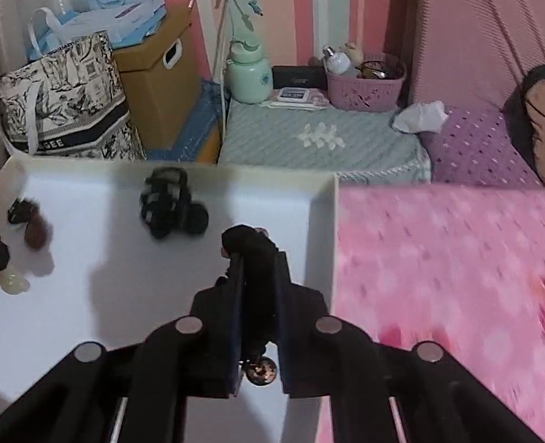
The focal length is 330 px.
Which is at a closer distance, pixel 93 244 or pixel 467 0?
pixel 93 244

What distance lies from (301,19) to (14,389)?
86.8 cm

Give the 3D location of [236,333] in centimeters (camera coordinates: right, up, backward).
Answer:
(-0.9, -2.8, -8.0)

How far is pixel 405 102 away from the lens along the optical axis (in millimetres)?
732

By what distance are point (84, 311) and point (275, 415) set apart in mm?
153

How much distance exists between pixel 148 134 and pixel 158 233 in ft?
1.717

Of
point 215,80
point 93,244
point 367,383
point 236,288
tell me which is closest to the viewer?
point 367,383

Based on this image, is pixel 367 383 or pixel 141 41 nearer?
pixel 367 383

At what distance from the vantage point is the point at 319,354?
0.074m

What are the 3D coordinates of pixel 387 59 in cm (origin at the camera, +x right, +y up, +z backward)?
(30.4, 40.8, -74.2)

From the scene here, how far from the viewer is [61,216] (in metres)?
0.259

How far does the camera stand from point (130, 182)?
0.263m

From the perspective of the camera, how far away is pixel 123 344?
0.200m

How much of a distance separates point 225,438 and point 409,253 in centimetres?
17.2

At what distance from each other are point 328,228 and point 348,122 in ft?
1.962

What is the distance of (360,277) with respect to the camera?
21.9cm

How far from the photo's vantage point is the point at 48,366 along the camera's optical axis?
0.187 metres

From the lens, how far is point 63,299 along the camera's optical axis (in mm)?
217

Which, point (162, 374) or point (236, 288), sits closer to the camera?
point (162, 374)

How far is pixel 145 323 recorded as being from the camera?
0.208m

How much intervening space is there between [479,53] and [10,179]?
0.870 meters

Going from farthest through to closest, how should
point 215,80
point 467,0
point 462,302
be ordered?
point 215,80 → point 467,0 → point 462,302

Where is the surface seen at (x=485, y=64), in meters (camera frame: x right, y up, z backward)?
(0.500, 0.338, -0.583)
